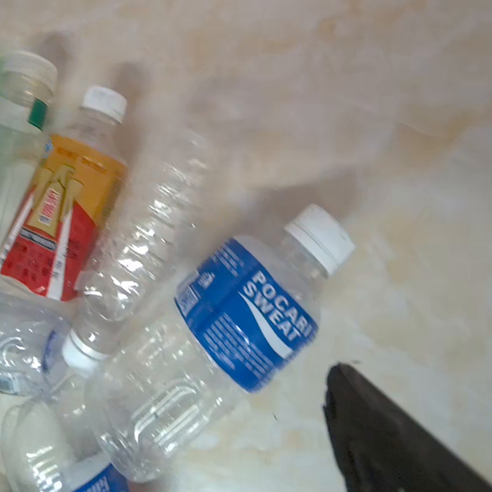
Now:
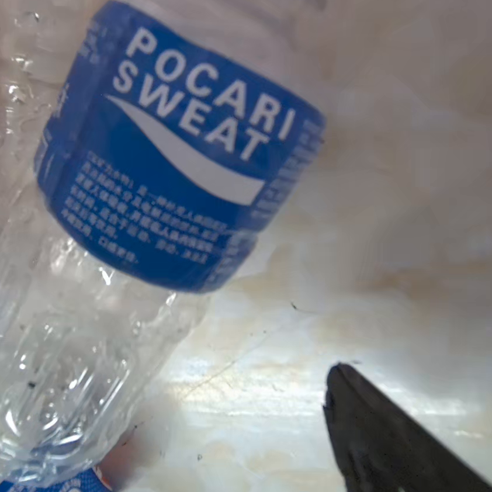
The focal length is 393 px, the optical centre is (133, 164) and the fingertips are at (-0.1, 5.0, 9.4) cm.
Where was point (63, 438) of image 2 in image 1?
[162, 448]
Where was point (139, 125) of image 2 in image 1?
[252, 311]
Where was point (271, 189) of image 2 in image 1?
[293, 354]
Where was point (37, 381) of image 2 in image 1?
[159, 414]
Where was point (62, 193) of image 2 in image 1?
[205, 325]
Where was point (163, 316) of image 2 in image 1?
[228, 398]
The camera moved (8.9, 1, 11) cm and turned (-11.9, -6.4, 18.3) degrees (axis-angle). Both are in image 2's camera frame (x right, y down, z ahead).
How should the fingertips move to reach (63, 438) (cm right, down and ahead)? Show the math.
Match in image 1: (162, 448)
Lens distortion: small
Without the rotation = (162, 448) rotated by (11.9, 6.4, -18.3) degrees = (269, 318)
Parallax in x = 269 - 63 = 206 px
Pixels from centre = 269 - 133 = 136 px
Depth = (focal length · move right - pixels from centre · move ahead) / parallax = (393 · 8.9 - 136 · 11) / 206 = (3497.7 - 1496) / 206 = 2001.7 / 206 = 9.7 cm
Right of the camera ≈ -1.7 cm
Down from the camera ≈ 6.4 cm
From the fingertips = (right, down, depth) - fingertips = (-1.7, 6.4, 9.7) - (-0.1, 5.0, 9.4) = (-1.6, 1.4, 0.3) cm
Is that point where the fingertips would close? maybe
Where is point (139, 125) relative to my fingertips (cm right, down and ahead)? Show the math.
Match in image 1: (252, 311)
Lens distortion: small
Without the rotation = (252, 311) rotated by (11.9, 6.4, -18.3) degrees = (323, 178)
Parallax in x = 323 - 139 = 184 px
Pixels from centre = 323 - 133 = 190 px
Depth = (focal length · move right - pixels from centre · move ahead) / parallax = (393 · 8.9 - 190 · 11) / 184 = (3497.7 - 2090) / 184 = 1407.7 / 184 = 7.7 cm
Right of the camera = (x - centre x) · depth / focal length = (139 - 133) · 7.7 / 393 = 0.1 cm
Down from the camera = (y - centre y) · depth / focal length = (125 - 164) · 7.7 / 393 = -0.8 cm
From the fingertips = (right, down, depth) - fingertips = (0.1, -0.8, 7.7) - (-0.1, 5.0, 9.4) = (0.2, -5.8, -1.7) cm
Is that point where the fingertips would close? no
